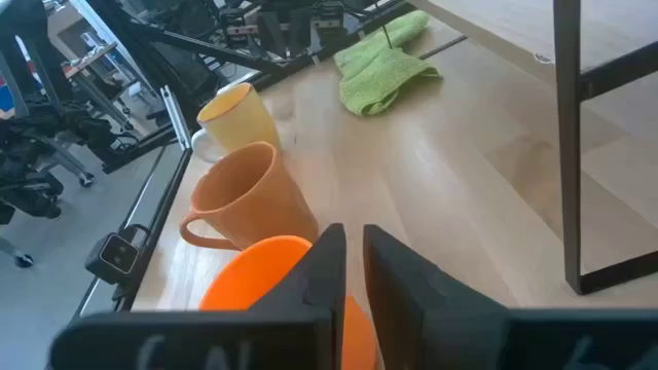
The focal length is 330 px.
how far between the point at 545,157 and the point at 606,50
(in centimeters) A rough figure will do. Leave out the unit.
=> 20
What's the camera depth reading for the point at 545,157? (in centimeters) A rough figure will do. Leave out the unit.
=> 30
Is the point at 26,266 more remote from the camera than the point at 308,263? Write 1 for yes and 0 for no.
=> 1
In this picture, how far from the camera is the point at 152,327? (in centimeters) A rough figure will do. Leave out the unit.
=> 3
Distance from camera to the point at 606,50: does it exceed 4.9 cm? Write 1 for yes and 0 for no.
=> 1
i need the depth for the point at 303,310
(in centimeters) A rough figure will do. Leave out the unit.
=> 6
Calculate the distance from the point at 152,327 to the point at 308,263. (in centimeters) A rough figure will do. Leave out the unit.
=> 4
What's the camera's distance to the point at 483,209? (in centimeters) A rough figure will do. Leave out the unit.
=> 29
